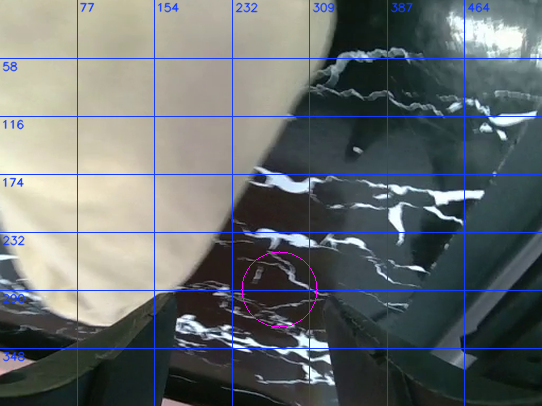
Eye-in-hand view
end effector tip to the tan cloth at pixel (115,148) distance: 0.091 m
